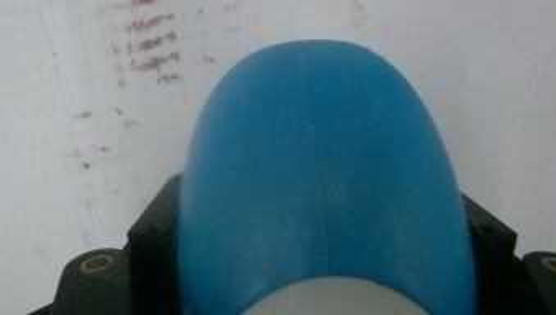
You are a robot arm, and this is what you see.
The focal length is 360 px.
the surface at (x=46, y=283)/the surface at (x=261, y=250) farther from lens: the surface at (x=46, y=283)
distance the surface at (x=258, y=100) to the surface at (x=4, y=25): 8.0 inches
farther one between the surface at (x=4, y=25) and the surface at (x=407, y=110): the surface at (x=4, y=25)
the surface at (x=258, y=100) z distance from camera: 3.6 inches
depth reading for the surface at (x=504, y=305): 3.1 inches
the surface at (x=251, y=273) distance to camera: 2.8 inches
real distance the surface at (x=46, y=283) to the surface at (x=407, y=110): 9.8 inches
